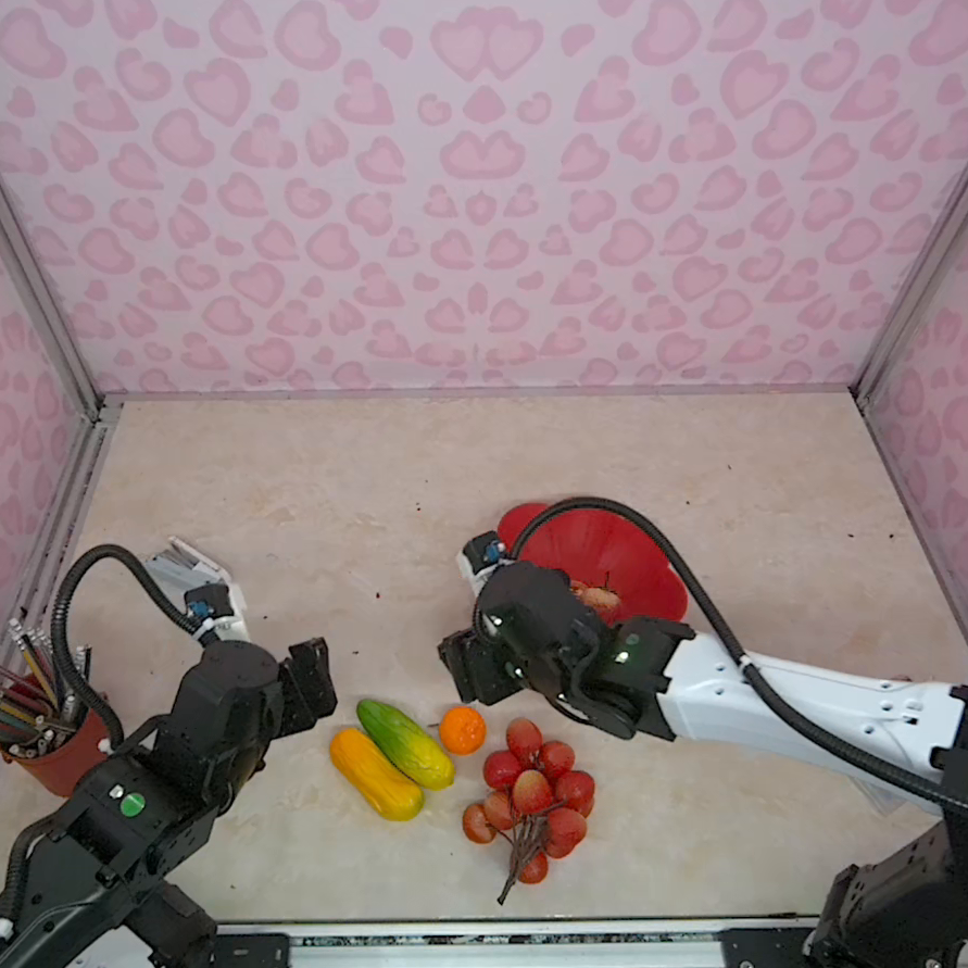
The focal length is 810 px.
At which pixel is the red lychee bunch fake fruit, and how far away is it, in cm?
(536, 801), 76.6 cm
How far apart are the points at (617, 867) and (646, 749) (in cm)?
13.0
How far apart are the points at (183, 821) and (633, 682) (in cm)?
32.5
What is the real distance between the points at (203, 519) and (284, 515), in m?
0.108
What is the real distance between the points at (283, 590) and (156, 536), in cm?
19.2
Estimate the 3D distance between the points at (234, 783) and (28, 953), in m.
0.160
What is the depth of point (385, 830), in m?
0.832
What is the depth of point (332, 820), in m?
0.840
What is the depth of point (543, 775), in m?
0.790
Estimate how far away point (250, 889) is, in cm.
80.0
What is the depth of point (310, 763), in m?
0.883
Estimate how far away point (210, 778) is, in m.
0.570
